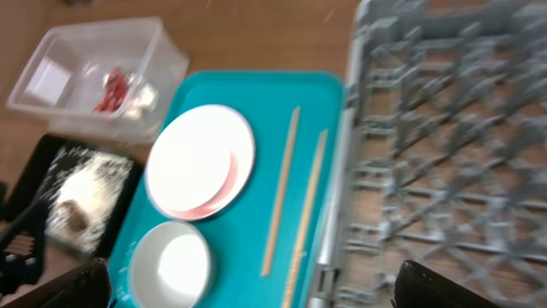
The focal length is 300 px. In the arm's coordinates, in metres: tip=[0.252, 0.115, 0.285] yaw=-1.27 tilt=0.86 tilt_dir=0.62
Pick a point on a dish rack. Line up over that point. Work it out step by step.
Dish rack: pixel (440, 200)
Where the gripper would land: (327, 283)
Offset right in the picture ≈ 0.121 m
Offset up in the picture ≈ 0.086 m
Picture right, in the arm's axes = (cos(yaw), sin(yaw)) = (cos(-1.27), sin(-1.27)) = (0.296, -0.955)
Picture up, in the arm's axes = (-sin(yaw), cos(yaw)) = (0.955, 0.296)
Move = offset right × picture right + offset up × picture up = 0.121 × (0.296, -0.955) + 0.086 × (0.955, 0.296) = (0.118, -0.090) m
Target = tip + move = (0.252, 0.115) + (0.118, -0.090) = (0.370, 0.025) m
Length of the move = √(0.118² + (-0.090)²) = 0.148 m
Lined up before moving (within 0.02 m)? 0.148 ≥ 0.02, so no
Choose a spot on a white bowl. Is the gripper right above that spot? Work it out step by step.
White bowl: pixel (171, 261)
Where the gripper would land: (327, 283)
Offset right in the picture ≈ -0.231 m
Offset up in the picture ≈ 0.030 m
Picture right, in the arm's axes = (cos(yaw), sin(yaw)) = (cos(-1.27), sin(-1.27)) = (0.296, -0.955)
Picture up, in the arm's axes = (-sin(yaw), cos(yaw)) = (0.955, 0.296)
Move = offset right × picture right + offset up × picture up = -0.231 × (0.296, -0.955) + 0.030 × (0.955, 0.296) = (-0.040, 0.229) m
Target = tip + move = (0.252, 0.115) + (-0.040, 0.229) = (0.212, 0.344) m
Length of the move = √((-0.040)² + 0.229²) = 0.232 m
Lined up (within 0.02 m)? 0.232 ≥ 0.02, so no
